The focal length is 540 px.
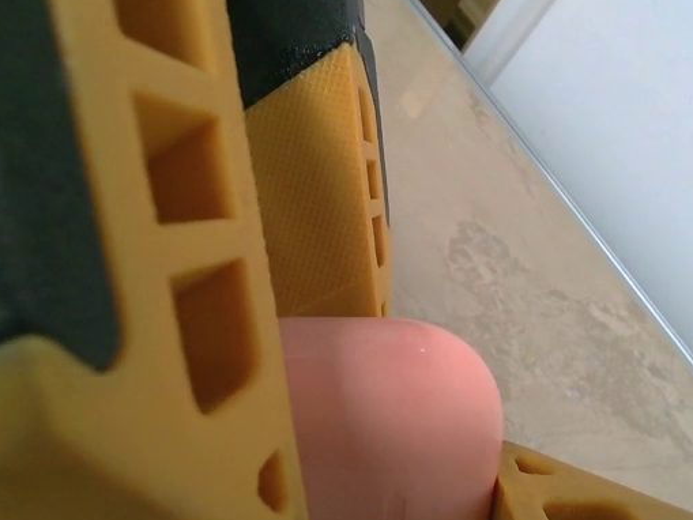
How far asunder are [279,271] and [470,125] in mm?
538

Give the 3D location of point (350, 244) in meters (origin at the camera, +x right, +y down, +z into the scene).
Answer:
(0.001, -0.003, 0.098)

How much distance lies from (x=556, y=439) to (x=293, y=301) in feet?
1.24

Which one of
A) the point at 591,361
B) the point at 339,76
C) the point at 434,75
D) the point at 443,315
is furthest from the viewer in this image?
the point at 434,75

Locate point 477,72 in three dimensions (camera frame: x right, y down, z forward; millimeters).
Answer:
(183, -261, 757)

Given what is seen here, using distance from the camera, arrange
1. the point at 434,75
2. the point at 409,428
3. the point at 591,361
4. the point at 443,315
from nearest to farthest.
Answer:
1. the point at 409,428
2. the point at 443,315
3. the point at 591,361
4. the point at 434,75

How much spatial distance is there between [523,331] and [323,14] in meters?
0.41

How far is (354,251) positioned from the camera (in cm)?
9.8

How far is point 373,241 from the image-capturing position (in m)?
0.10

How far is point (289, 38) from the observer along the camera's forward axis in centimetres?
9.2

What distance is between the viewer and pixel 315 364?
0.07 metres

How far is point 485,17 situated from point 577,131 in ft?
0.67

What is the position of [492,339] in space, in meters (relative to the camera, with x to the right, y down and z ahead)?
(0.120, 0.066, 0.442)

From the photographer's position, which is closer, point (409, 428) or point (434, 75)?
point (409, 428)

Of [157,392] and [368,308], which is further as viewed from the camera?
[368,308]

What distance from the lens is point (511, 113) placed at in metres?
0.73

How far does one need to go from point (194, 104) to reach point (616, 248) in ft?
2.31

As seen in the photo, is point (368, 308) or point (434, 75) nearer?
point (368, 308)

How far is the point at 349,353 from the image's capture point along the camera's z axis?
6.9 centimetres

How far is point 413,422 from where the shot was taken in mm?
66

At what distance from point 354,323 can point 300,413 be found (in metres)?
0.01

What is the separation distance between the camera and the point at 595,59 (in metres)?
0.62

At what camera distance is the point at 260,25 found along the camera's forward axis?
0.09 metres
